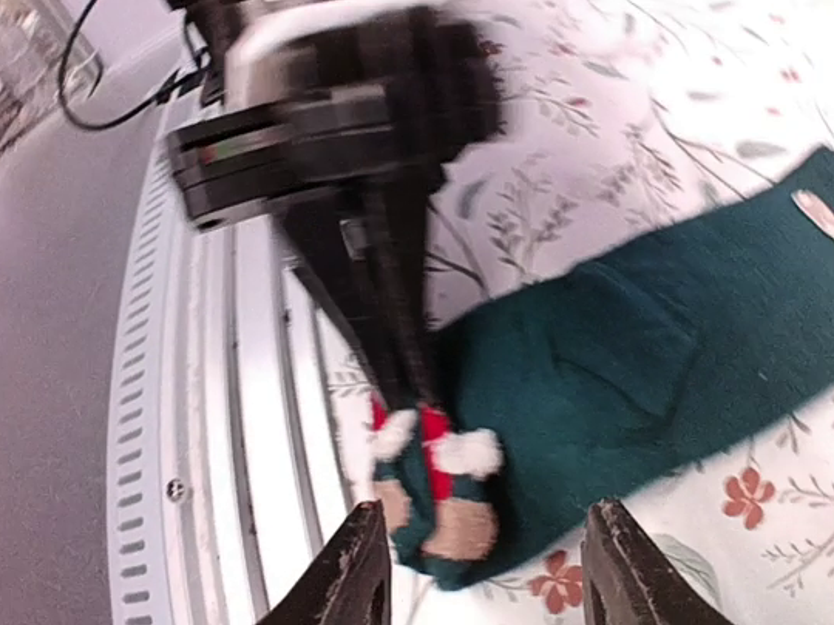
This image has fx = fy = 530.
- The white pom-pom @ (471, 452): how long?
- ~2.0 centimeters
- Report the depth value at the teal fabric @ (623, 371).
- ~15.8 centimeters
